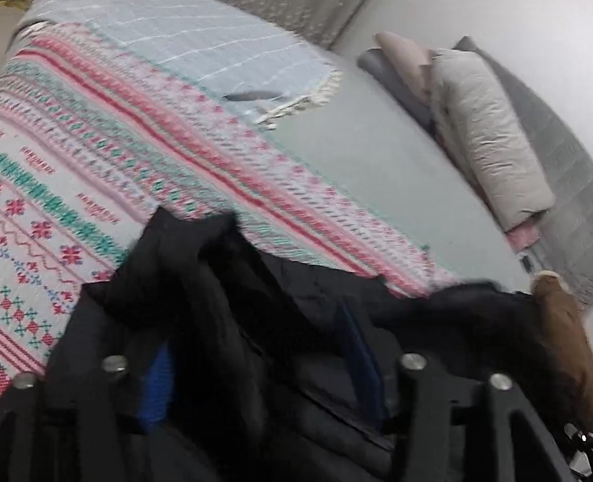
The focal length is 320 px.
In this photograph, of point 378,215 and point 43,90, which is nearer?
point 43,90

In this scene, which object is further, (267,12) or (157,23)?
(267,12)

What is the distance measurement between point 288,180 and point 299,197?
1.07 inches

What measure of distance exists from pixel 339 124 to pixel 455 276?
40.0 centimetres

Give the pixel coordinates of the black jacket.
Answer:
(274,310)

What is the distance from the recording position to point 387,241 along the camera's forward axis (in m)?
0.464

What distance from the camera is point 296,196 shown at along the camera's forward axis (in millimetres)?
386

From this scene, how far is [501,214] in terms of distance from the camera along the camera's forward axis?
119.8cm

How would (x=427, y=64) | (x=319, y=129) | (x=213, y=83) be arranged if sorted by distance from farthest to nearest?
1. (x=427, y=64)
2. (x=319, y=129)
3. (x=213, y=83)

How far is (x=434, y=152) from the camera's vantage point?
3.885 feet

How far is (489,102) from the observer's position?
123.0cm

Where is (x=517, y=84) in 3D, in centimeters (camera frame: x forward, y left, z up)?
(137.9, -134.1, 87.9)

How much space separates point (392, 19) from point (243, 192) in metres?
2.430

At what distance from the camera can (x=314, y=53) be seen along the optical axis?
3.444 feet

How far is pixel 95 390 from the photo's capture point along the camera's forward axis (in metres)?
0.059

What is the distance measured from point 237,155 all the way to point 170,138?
8.5 cm

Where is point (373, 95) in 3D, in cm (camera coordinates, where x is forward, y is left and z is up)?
(116.8, -32.3, 57.8)

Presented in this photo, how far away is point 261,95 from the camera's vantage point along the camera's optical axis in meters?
0.505

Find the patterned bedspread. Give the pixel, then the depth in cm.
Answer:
[66, 186], 19.1 cm
